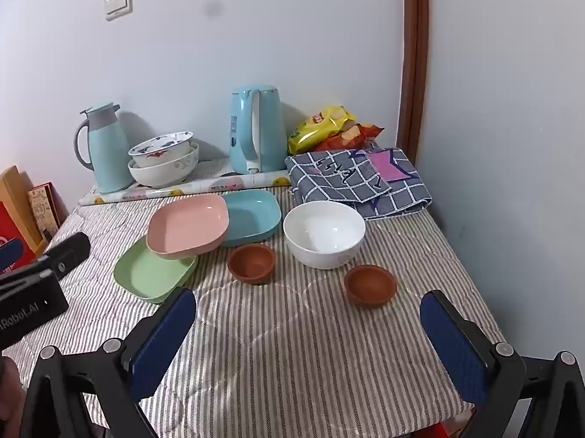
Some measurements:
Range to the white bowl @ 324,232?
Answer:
I'd say 43.4 centimeters.
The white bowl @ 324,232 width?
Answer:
roughly 11.7 centimeters
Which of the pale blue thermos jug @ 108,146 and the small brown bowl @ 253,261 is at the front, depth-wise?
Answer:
Looks like the small brown bowl.
